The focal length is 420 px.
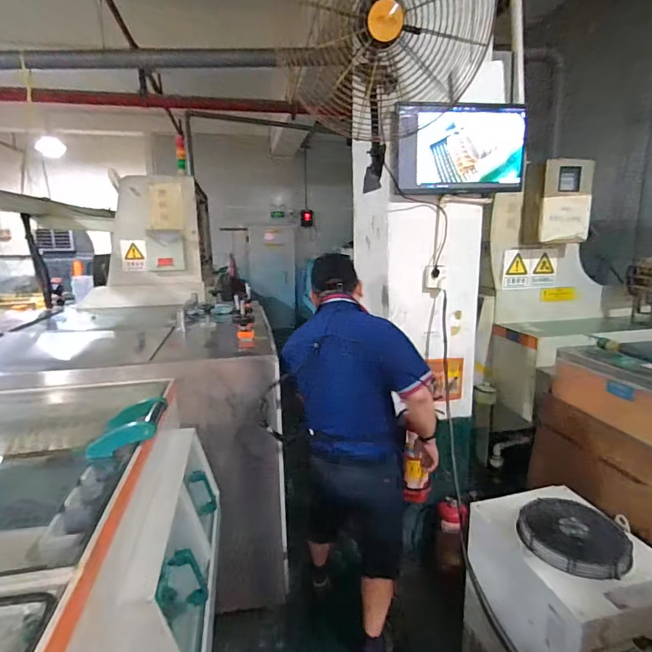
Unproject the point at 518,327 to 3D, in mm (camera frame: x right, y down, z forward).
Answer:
(985, 7, 2131)

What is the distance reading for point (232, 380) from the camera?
161.5cm

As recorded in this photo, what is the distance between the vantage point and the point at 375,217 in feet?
6.26

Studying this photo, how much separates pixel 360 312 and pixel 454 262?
0.57 metres

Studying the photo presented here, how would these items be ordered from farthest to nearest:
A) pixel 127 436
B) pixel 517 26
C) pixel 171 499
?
pixel 517 26
pixel 171 499
pixel 127 436

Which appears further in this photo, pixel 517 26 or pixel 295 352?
pixel 517 26

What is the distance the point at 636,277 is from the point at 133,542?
245.1cm

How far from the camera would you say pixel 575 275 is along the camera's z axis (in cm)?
223.7

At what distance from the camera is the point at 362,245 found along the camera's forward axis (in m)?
2.14

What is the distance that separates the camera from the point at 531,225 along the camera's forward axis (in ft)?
6.72

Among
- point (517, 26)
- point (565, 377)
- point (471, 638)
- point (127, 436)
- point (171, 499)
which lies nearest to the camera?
point (127, 436)

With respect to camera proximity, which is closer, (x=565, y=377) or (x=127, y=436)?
(x=127, y=436)

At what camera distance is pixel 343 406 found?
1547 mm

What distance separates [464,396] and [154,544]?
1476 mm

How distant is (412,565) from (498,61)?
7.333ft

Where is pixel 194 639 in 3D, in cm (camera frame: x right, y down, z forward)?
(-30.8, 73.3, 97.4)

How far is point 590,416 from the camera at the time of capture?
1.57m

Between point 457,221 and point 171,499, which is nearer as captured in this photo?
point 171,499

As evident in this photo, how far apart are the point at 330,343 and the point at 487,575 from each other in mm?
925

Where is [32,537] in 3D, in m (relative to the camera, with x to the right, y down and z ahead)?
(-0.525, 0.377, 0.745)

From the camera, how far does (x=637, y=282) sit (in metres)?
2.10

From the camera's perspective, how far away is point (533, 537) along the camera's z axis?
49.08 inches

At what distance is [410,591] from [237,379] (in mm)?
1339
